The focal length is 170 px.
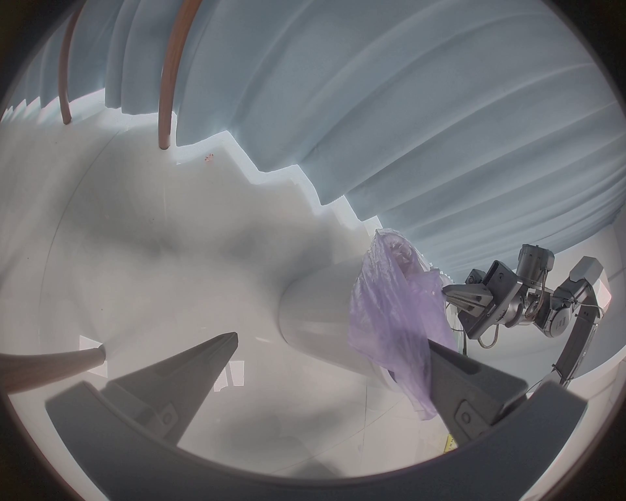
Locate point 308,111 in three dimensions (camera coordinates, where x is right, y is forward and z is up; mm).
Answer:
(-10, 253, 253)

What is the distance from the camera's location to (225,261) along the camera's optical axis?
307 mm

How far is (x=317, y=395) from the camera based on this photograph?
33.8cm

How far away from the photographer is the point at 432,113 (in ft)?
0.760

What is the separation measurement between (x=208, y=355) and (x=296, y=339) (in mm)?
258

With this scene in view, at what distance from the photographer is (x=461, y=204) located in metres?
0.466

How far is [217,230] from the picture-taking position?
1.022 ft

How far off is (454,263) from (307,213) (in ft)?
4.159

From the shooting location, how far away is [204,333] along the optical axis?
24.5 centimetres

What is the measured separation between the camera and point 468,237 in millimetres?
717

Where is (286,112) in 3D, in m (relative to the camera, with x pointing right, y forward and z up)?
(-0.052, 0.266, 0.266)

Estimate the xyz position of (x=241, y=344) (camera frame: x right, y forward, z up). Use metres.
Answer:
(-0.137, 0.280, -0.178)

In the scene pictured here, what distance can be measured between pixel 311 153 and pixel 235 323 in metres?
0.465

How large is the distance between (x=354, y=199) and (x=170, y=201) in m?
0.523

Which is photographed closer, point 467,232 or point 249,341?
point 249,341

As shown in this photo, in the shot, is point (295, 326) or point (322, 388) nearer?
point (295, 326)

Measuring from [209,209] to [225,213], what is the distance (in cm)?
3.5

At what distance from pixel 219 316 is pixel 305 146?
0.429m

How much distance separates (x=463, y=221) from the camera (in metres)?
0.585

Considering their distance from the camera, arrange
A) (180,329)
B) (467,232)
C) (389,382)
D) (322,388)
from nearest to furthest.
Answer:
1. (389,382)
2. (180,329)
3. (322,388)
4. (467,232)

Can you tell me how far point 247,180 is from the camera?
0.385m

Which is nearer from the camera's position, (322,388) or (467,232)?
(322,388)

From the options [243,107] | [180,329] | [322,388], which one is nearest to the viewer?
[180,329]
